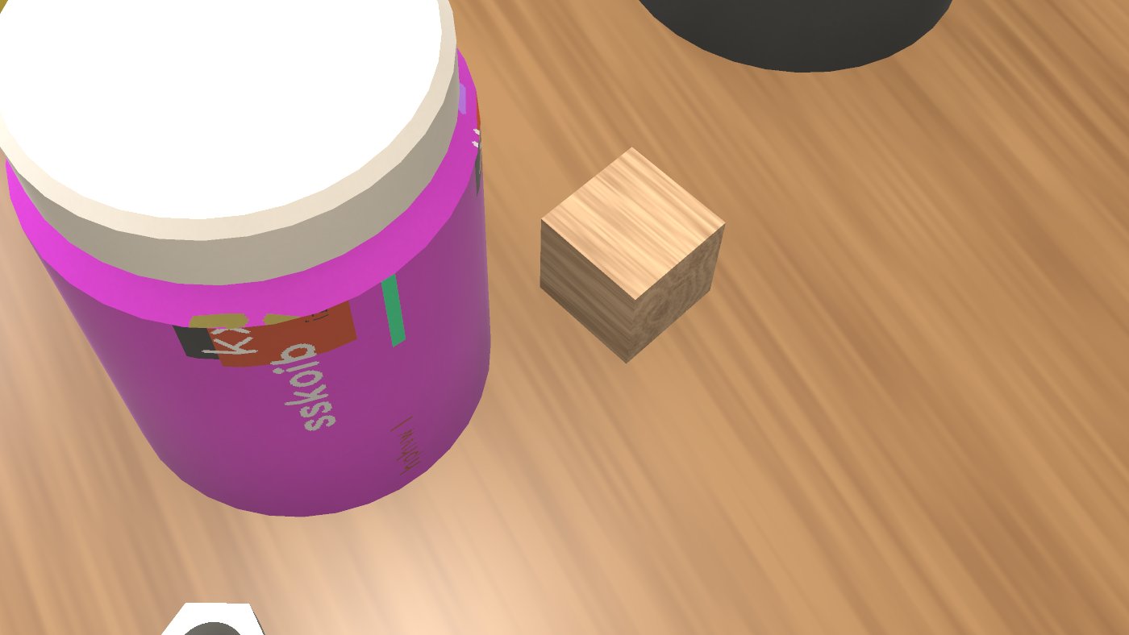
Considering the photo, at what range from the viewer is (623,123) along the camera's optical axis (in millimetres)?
301

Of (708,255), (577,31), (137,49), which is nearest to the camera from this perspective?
(137,49)

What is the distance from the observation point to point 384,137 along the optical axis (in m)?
0.177

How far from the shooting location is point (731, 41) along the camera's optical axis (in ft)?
1.006

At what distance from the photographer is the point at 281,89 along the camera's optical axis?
18.0 centimetres

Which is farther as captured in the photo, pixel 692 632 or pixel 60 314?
pixel 60 314

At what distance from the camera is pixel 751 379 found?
26.9 centimetres

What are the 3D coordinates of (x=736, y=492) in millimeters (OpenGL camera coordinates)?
(33, -34, -256)

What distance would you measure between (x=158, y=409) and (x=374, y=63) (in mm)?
72

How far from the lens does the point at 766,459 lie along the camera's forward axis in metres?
0.260

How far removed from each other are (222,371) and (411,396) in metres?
0.037

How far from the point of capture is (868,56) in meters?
0.309

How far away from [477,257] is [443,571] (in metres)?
0.064

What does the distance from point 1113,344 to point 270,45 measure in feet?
0.608

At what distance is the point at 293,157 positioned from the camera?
0.573 feet

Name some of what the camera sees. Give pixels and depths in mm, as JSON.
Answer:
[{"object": "block", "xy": [629, 253], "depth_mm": 253}]

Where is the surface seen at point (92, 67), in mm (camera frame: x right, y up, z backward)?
(-65, 34, -182)

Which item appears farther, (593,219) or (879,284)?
(879,284)
